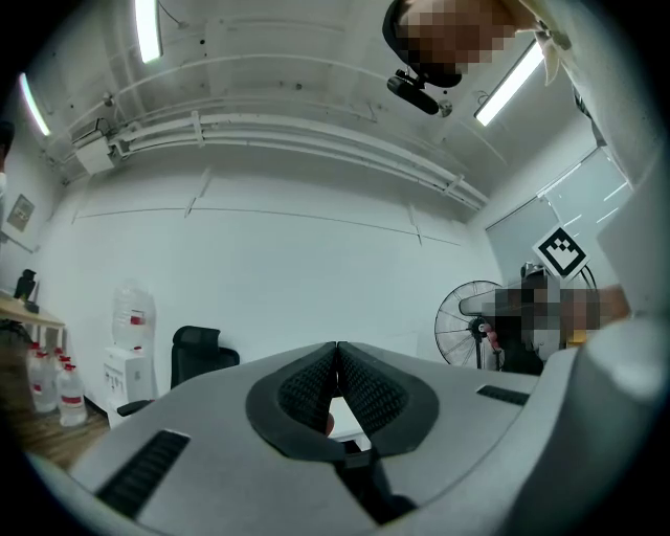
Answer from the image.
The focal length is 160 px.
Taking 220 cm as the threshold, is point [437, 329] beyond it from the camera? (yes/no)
No

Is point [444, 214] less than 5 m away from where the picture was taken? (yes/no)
Yes

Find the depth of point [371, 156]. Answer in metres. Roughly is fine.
1.57 m

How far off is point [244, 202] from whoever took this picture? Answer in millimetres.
1459 mm

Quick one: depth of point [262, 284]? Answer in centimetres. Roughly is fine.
120 cm

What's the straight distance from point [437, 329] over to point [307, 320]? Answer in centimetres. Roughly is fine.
116 cm

